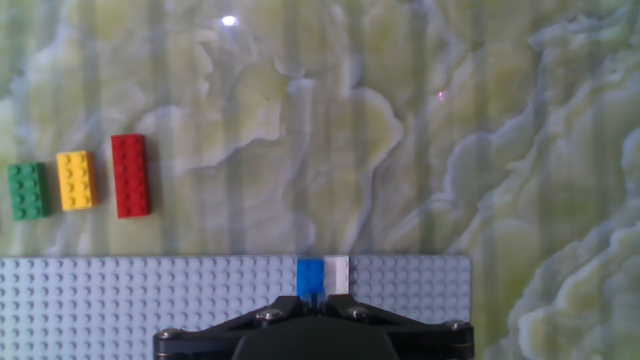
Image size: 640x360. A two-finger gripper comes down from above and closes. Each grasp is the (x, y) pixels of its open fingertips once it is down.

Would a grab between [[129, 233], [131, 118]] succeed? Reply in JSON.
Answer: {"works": true}

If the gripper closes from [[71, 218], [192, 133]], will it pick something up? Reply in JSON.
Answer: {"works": false, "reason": "blocked"}

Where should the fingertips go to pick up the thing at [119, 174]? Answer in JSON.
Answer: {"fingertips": [[109, 106], [155, 243]]}

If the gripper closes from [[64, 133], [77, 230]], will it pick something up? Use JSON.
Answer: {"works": true}

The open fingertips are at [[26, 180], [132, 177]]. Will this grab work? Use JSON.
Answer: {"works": false, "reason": "blocked"}

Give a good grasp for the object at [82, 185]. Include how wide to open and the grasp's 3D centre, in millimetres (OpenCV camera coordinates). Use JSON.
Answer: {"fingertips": [[73, 126], [86, 234]], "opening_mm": 63, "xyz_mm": [-142, 3, 265]}

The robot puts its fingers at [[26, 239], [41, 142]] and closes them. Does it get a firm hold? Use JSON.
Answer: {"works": true}

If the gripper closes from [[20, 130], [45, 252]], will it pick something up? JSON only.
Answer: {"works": true}

